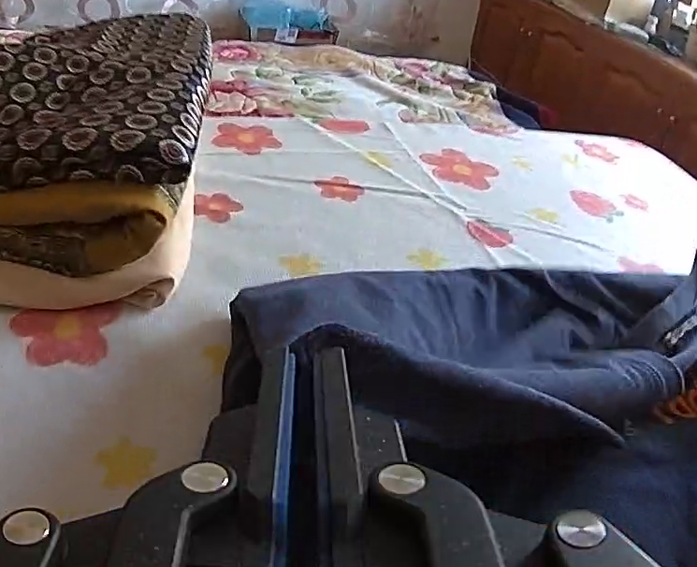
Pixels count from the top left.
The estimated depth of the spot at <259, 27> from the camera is 179.4 cm.
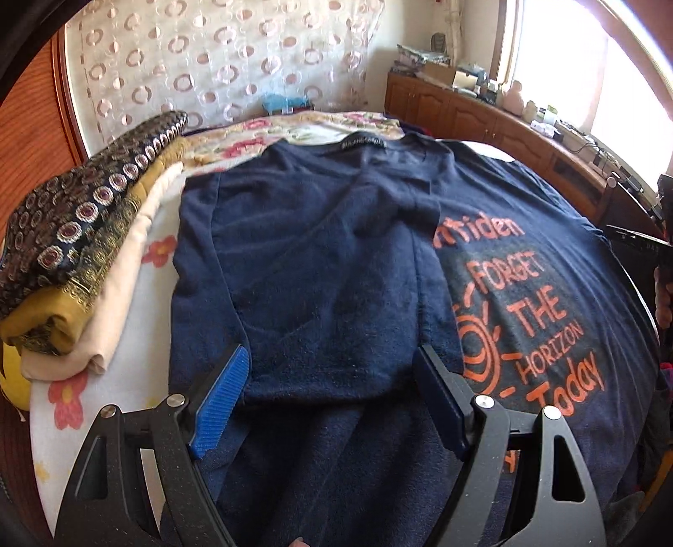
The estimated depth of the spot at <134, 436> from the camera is 5.3 cm.
